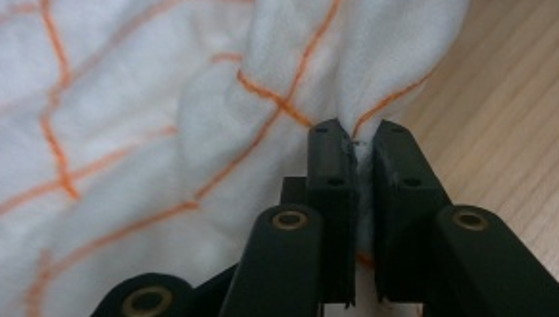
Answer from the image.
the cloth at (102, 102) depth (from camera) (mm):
150
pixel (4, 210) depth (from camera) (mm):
141
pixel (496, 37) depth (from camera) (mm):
131
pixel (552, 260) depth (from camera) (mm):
105
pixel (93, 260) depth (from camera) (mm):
118
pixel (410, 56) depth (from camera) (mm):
93
